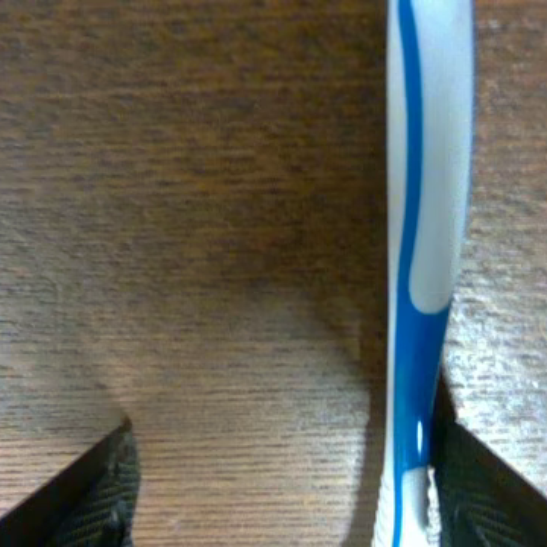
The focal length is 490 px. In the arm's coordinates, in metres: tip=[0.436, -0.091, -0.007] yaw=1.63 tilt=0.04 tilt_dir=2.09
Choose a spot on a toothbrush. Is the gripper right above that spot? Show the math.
Toothbrush: pixel (432, 23)
Spot straight below the gripper: (272, 447)
Gap right in the picture ≈ 0.019 m
Gap up in the picture ≈ 0.074 m
Picture right, in the arm's axes = (cos(yaw), sin(yaw)) = (cos(1.63), sin(1.63)) = (-0.059, 0.998)
Picture up, in the arm's axes = (-sin(yaw), cos(yaw)) = (-0.998, -0.059)
Move = gap right × picture right + gap up × picture up = 0.019 × (-0.059, 0.998) + 0.074 × (-0.998, -0.059) = (-0.075, 0.015) m
Target = tip + move = (0.436, -0.091) + (-0.075, 0.015) = (0.361, -0.076) m
Distance to move = √((-0.075)² + 0.015²) = 0.076 m
Lined up (within 0.02 m)? 0.076 ≥ 0.02, so no
